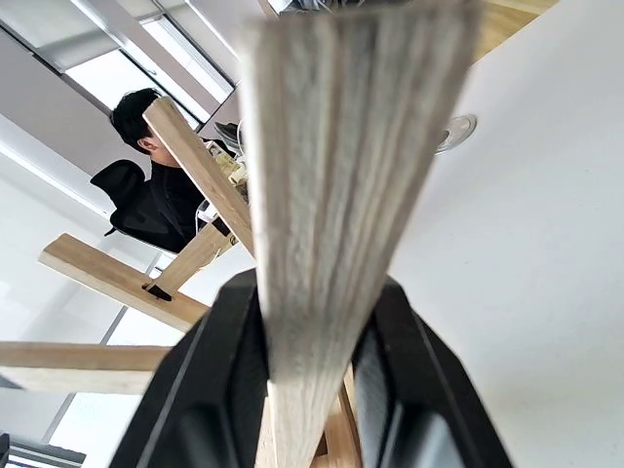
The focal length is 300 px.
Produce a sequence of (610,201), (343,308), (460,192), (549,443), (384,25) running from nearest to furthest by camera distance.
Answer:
1. (384,25)
2. (343,308)
3. (549,443)
4. (610,201)
5. (460,192)

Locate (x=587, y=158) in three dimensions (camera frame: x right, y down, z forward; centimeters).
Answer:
(19.3, -6.5, 20.5)

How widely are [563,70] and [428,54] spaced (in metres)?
0.338

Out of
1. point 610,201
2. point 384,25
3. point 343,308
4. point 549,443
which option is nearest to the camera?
point 384,25

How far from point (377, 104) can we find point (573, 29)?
39.7cm

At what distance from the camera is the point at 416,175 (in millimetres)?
51

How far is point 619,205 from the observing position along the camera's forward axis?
174 millimetres

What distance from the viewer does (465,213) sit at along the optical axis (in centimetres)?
25.0

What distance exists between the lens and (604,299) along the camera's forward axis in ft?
0.505

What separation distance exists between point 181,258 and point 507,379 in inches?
9.80

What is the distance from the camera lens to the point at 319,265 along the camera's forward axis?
0.198ft

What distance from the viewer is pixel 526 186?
0.739 ft

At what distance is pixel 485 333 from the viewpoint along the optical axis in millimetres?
185

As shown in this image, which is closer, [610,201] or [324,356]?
[324,356]

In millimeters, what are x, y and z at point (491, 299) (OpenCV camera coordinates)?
(118, 32, 195)

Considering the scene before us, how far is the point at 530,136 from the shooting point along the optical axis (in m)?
0.250

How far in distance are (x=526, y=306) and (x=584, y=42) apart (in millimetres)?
273

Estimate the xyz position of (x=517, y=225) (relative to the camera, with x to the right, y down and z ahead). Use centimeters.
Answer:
(14.7, -1.8, 21.3)

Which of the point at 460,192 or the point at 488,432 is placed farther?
the point at 460,192

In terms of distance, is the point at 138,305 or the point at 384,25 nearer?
the point at 384,25

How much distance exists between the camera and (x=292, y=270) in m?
0.060

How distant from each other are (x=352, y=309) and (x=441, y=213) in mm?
236
